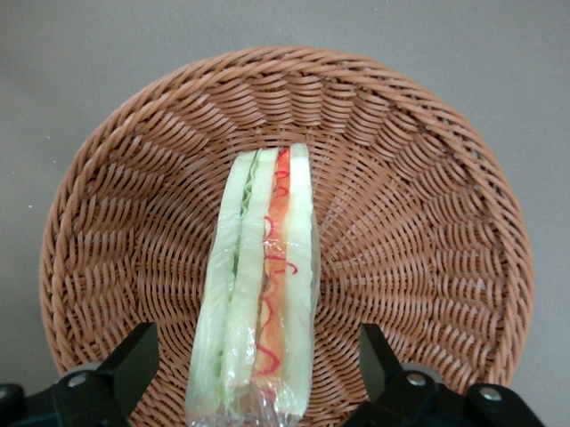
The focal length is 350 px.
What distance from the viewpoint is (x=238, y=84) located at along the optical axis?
19.6cm

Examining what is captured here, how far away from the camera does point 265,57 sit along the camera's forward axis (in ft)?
0.609

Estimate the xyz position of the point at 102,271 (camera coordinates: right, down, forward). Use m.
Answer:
(-0.124, 0.036, 0.231)

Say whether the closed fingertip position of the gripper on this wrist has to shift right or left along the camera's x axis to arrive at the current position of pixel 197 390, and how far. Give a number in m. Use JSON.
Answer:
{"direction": "left", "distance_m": 0.023}

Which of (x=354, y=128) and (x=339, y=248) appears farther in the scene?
(x=339, y=248)

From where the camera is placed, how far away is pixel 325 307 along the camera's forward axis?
0.253 metres

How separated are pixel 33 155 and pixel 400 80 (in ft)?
0.838

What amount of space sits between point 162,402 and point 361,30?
0.975 feet

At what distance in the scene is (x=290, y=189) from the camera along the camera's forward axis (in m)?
0.188

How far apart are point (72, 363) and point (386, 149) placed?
9.53 inches

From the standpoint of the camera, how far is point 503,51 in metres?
0.239

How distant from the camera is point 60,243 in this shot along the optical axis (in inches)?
7.95

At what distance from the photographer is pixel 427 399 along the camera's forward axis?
3.77 inches

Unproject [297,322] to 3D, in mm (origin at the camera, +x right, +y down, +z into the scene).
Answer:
(4, 45, 148)

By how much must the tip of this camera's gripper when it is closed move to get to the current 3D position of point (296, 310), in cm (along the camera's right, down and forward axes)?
(1.6, -1.2, -1.3)

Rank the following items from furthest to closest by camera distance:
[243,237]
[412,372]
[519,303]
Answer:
[519,303] > [243,237] > [412,372]

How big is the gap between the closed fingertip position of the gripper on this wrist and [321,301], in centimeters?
9.6

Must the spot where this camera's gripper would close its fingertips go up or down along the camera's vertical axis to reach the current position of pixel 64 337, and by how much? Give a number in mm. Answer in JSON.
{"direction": "down", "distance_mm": 21}

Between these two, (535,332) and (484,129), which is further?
(535,332)

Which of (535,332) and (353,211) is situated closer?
(353,211)

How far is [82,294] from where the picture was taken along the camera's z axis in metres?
0.222

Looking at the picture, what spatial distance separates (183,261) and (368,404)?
18.5 centimetres

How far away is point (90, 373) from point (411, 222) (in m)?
0.204

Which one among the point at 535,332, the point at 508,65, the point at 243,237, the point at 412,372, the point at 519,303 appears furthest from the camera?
the point at 535,332

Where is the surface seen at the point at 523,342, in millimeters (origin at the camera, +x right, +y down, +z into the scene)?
(141, 75, 205)

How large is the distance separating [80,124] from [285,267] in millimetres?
193

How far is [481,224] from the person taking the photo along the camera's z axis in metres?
0.205
